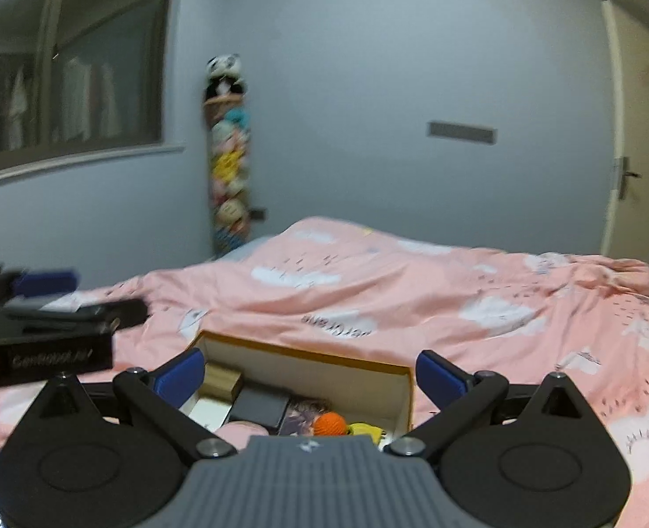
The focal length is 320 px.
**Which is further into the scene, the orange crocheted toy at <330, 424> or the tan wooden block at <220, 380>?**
The tan wooden block is further.

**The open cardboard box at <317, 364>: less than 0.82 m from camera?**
yes

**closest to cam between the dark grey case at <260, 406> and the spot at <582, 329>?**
I'd say the dark grey case at <260, 406>.

